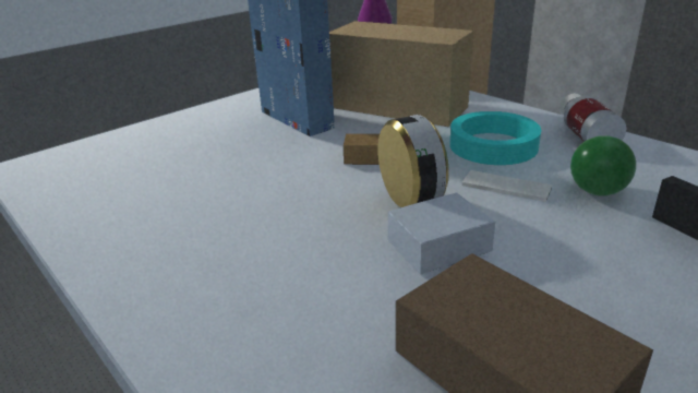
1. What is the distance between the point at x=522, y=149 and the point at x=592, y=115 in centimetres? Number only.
9.1
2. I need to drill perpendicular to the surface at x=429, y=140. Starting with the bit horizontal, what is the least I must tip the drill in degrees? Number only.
51
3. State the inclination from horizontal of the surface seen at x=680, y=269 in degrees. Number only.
0
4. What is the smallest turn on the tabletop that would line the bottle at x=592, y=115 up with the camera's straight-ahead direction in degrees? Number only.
3
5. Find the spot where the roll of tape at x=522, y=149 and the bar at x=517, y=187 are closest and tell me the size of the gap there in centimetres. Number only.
2.7
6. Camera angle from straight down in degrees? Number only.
61
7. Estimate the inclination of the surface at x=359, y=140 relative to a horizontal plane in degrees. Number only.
1
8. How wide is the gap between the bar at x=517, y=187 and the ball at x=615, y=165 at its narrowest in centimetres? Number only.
2.0
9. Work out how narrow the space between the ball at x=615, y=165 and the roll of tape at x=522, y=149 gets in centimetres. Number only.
5.9
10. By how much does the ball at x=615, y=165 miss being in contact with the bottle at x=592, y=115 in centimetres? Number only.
6.2
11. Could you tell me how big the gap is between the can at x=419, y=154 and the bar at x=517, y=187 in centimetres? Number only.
4.4
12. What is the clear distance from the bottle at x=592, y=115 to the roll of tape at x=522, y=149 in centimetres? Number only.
4.2
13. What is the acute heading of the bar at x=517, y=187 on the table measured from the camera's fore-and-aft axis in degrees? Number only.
61
